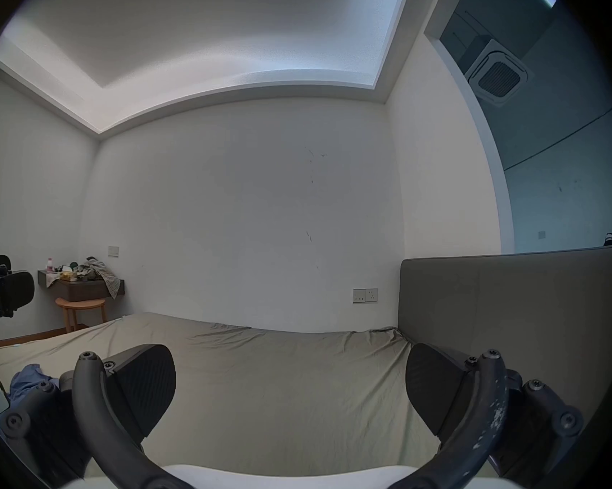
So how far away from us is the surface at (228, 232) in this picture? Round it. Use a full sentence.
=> The surface at (228, 232) is at a depth of 1.4 metres.
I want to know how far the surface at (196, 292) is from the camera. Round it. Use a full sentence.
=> The photo places the surface at (196, 292) at a depth of 1.3 metres.
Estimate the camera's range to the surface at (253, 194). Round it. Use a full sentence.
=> The surface at (253, 194) appears at a camera distance of 1.4 metres.
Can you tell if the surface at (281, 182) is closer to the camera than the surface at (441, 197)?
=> nope
